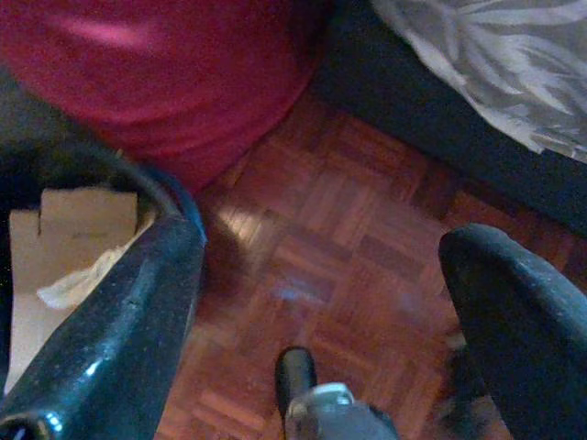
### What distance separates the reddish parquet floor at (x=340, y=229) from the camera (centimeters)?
I'd estimate 68.1 cm.

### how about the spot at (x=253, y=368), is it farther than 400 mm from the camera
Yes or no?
yes

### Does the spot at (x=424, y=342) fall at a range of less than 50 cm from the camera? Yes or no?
no

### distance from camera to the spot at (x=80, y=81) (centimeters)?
32.2 cm, roughly.

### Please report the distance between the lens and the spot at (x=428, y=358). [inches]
Estimated at 26.2 in.

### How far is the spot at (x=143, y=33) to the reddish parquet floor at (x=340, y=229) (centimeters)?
About 46.3 cm.

